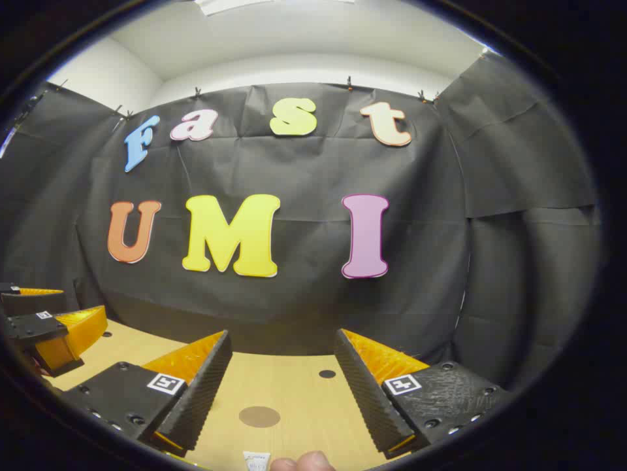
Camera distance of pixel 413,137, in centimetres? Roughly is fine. It's about 76 centimetres away.
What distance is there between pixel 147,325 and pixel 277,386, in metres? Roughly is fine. Straight line: 0.56 metres.
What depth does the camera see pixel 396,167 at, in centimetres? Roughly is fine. About 73 centimetres from the camera.
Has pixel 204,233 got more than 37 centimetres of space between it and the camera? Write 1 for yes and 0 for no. 1
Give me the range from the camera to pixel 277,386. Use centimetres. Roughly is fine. The depth is 44 centimetres.
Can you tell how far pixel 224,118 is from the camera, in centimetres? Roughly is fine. Roughly 77 centimetres from the viewpoint.
